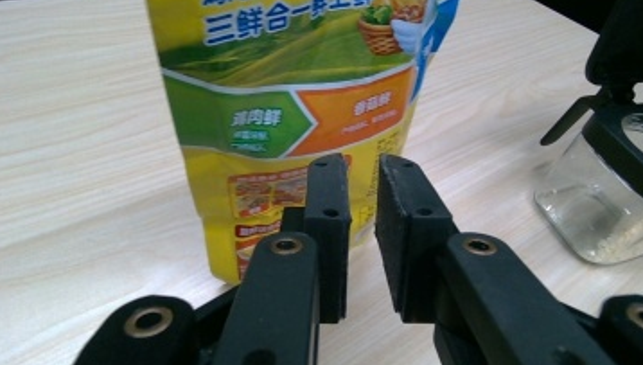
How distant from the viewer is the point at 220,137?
132 millimetres

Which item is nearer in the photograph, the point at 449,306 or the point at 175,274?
the point at 449,306

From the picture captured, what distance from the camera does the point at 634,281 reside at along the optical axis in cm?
25.5

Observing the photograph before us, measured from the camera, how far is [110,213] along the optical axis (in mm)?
245

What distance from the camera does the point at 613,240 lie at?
23.3 centimetres

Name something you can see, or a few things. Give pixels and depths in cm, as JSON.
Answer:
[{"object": "yellow pouch", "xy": [300, 81], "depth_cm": 13.4}]

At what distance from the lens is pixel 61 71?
0.335 m

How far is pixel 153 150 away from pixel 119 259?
0.298 ft

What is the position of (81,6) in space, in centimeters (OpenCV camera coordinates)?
(-24.6, -18.1, 41.0)

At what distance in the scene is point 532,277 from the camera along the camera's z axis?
6.4cm

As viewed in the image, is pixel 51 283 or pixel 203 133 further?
pixel 51 283

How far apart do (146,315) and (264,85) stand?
8.5 centimetres

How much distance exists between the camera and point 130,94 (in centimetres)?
32.4

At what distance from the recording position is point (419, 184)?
9.4 cm

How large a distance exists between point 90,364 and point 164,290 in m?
0.178

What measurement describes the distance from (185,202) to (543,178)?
27.8cm

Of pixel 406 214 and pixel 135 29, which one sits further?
pixel 135 29

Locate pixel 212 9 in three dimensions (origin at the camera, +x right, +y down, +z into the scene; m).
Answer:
(-0.027, -0.043, 0.099)
